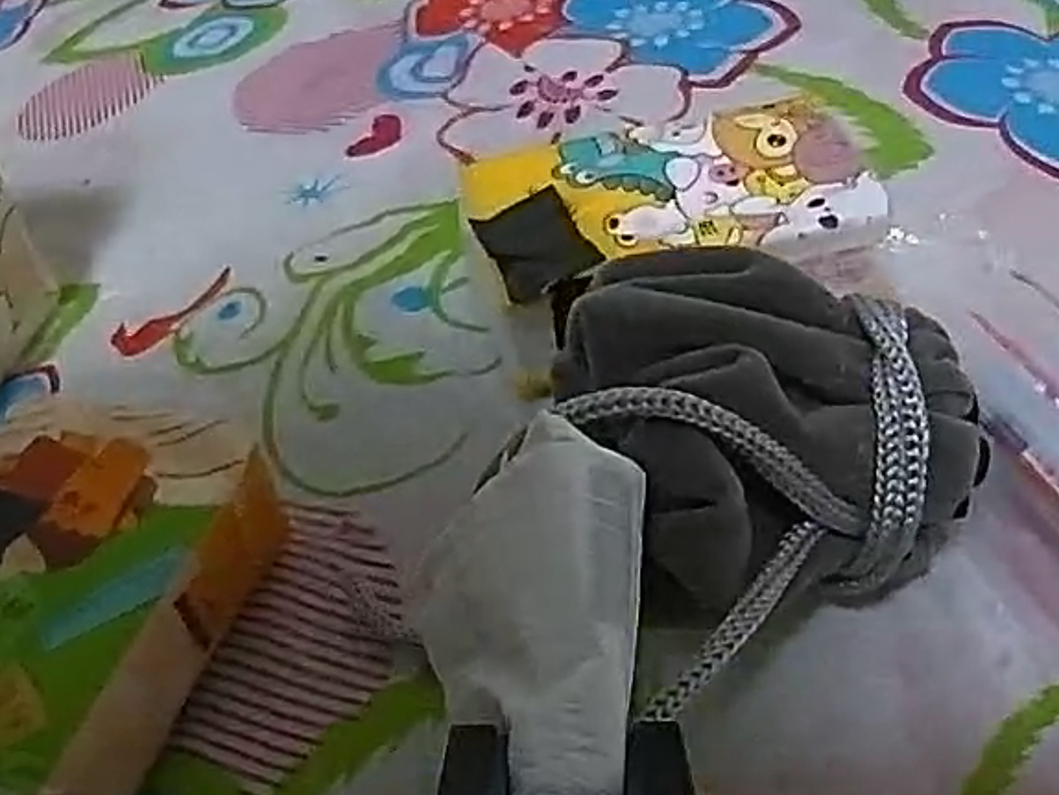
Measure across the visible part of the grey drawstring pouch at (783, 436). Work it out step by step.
Real size ≈ 5.7 cm
Opposite edges: (696, 248), (862, 604)
Size in the image = √((862 − 696)² + (604 − 248)²) = 393 px
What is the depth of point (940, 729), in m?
0.152
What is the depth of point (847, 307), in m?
0.152
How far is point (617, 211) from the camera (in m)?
0.205
